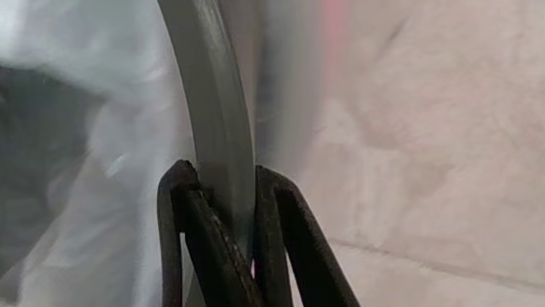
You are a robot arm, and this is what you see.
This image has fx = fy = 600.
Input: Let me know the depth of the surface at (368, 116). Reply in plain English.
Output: Looks like 39.6 centimetres.
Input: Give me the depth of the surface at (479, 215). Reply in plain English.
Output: 41.8 centimetres or so.
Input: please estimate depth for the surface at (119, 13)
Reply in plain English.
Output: I'd estimate 12.5 centimetres.
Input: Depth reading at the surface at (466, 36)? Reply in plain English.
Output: It's roughly 37.2 centimetres from the lens.
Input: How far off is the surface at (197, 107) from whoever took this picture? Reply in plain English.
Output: 11.6 centimetres from the camera.
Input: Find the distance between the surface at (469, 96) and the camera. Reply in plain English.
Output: About 38.7 centimetres.
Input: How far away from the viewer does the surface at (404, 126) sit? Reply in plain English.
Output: Somewhere near 39.7 centimetres.
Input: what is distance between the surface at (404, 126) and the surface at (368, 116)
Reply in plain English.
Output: ~2.3 centimetres
